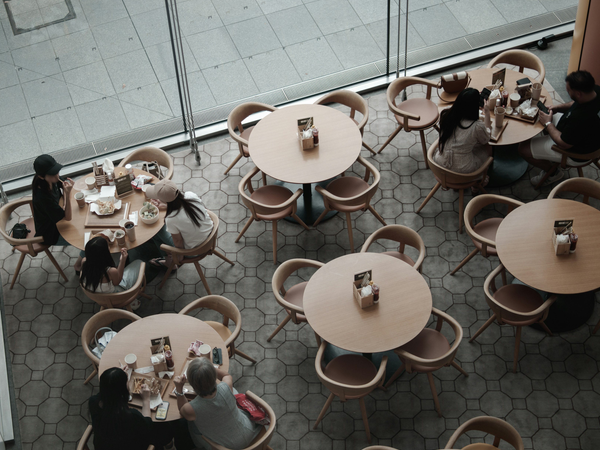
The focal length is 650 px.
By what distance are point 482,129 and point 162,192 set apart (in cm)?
321

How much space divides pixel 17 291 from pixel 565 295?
5.76 metres

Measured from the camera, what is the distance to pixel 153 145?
8.34 meters

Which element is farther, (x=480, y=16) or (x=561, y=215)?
(x=480, y=16)

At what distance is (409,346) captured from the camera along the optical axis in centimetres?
577

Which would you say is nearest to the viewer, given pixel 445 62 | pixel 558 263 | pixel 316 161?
pixel 558 263

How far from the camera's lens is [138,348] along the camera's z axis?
5.46 metres

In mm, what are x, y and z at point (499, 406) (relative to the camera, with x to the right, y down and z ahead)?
(1792, 1629, 5839)

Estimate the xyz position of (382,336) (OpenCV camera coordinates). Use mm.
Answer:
(682, 914, 5350)

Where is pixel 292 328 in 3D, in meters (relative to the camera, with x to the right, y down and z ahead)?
(-0.08, 1.04, 6.59)

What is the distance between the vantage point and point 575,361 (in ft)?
20.0

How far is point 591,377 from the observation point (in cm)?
599

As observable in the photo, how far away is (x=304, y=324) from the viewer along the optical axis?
6.62 meters

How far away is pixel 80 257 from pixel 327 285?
9.39 ft

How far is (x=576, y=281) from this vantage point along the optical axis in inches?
220

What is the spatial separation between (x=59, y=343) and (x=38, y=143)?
2787 mm

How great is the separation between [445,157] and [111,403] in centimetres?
416

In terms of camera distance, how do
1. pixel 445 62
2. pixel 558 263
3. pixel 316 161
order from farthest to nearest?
1. pixel 445 62
2. pixel 316 161
3. pixel 558 263

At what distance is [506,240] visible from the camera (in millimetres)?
5995

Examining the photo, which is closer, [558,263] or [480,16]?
[558,263]

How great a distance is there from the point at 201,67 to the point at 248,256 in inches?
110

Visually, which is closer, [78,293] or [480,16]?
[78,293]

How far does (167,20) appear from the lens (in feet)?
25.8
